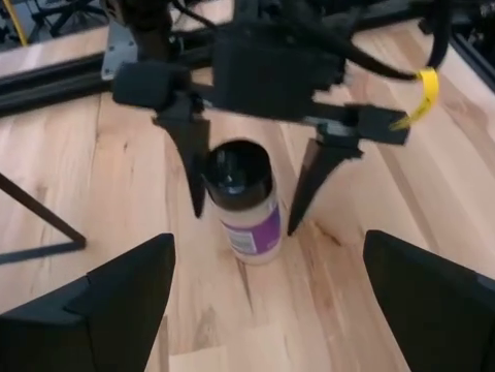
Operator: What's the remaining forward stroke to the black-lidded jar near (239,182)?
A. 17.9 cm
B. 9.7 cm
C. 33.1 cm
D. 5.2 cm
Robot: B
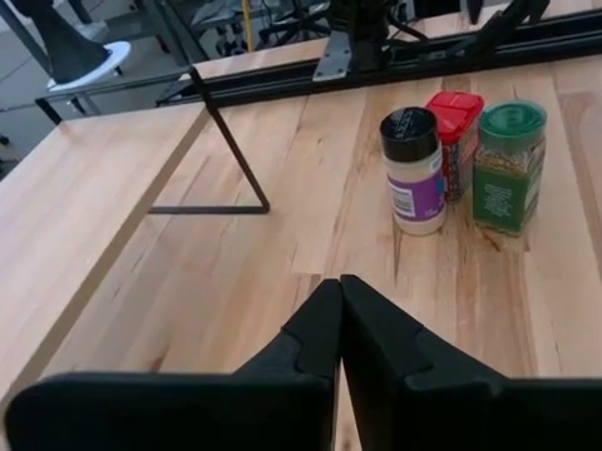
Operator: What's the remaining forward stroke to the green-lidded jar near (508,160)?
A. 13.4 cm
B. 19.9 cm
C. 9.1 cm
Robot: B
